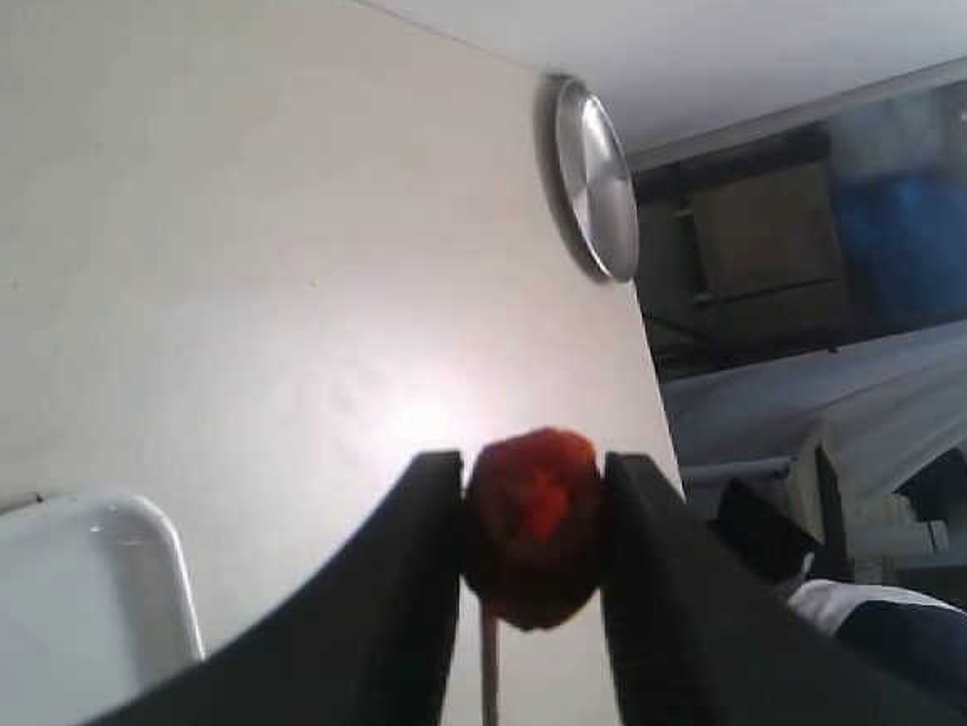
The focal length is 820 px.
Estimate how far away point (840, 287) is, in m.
3.56
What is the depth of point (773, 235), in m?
3.68
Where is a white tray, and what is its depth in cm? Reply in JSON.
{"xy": [94, 614], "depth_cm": 26.1}
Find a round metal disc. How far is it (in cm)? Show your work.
Pixel: (594, 170)
Opposite edges: (571, 79), (621, 280)
Size in pixels = sqrt((621 - 571)**2 + (280 - 79)**2) = 207 px
Real size ~ 20.5 cm
Distance from the camera = focal length * real size / size in pixels = 820 * 20.5 / 207 = 81.2 cm
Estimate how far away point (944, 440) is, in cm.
205.8
